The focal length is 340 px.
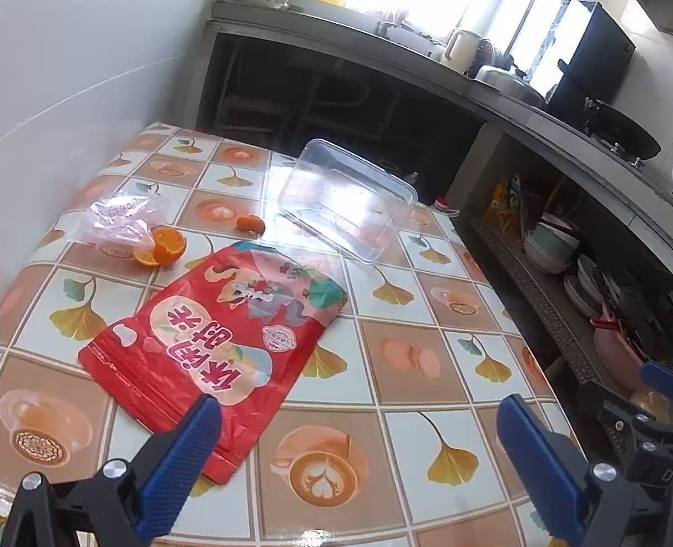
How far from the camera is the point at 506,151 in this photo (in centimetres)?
99.8

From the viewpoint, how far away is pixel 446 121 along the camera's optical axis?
4.491 ft

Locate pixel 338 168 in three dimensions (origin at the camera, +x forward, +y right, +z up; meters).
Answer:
(0.409, 0.001, 0.130)

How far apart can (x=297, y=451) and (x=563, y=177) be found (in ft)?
4.374

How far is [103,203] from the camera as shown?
10.57 inches

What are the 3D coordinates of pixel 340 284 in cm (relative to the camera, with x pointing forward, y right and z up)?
(35.8, 0.4, -1.1)

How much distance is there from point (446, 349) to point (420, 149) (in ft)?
4.492

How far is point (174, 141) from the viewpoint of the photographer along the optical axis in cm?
52.7

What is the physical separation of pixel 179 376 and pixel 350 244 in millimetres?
273

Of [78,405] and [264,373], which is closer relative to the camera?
[78,405]

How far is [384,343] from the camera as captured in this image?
1.016 feet

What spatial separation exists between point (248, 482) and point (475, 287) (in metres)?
0.383

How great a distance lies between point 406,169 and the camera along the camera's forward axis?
1456 millimetres

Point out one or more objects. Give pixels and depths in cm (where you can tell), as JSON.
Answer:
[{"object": "white tiled wall", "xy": [23, 116]}, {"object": "patterned table", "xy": [383, 376], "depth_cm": 27.7}, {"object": "crumpled clear plastic bag", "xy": [120, 218]}, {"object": "clear plastic box", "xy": [347, 199]}, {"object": "flat red snack bag", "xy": [219, 340], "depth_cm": 24.7}]

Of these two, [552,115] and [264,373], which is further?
[552,115]

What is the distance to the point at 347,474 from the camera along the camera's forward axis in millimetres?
198

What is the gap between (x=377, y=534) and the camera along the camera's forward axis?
16.6cm

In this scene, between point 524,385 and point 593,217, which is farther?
point 593,217
